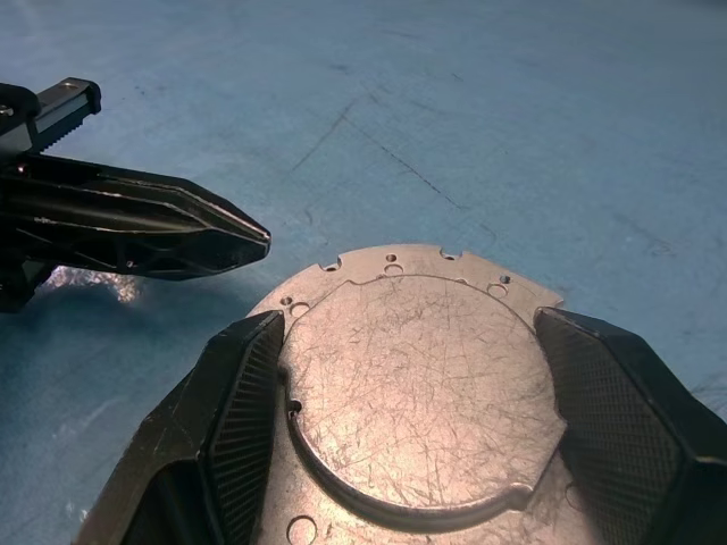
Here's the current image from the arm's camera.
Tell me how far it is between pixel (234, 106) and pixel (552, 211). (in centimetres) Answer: Close to 17.7cm.
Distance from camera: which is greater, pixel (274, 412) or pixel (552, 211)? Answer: My answer is pixel (552, 211).
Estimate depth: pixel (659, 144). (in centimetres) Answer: About 22.1cm from the camera.
